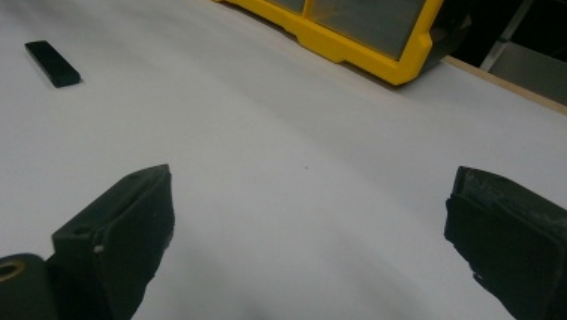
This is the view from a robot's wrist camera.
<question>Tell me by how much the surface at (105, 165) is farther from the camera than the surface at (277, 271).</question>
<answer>2.8 cm</answer>
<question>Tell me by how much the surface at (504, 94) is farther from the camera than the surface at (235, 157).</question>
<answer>15.1 cm</answer>
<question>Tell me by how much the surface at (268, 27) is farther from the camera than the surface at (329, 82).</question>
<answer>7.3 cm</answer>
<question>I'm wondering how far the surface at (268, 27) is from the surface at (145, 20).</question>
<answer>13.3 cm</answer>
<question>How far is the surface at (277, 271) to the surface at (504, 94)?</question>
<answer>34.1 cm</answer>
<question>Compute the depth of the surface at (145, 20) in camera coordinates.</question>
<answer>33.5 cm</answer>
